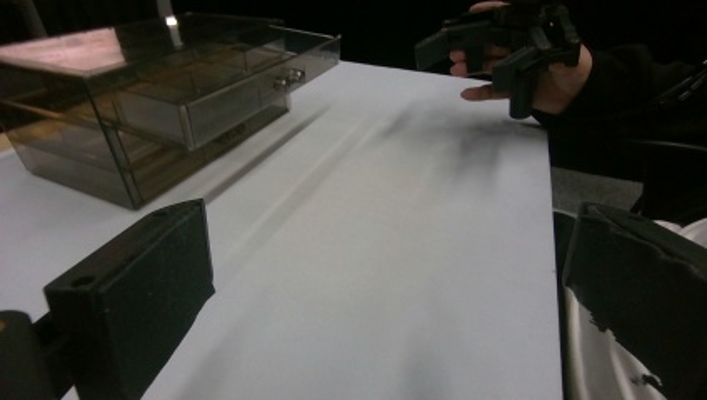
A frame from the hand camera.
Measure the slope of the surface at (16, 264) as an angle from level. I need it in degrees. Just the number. 0
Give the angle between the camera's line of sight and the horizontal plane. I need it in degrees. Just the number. 36
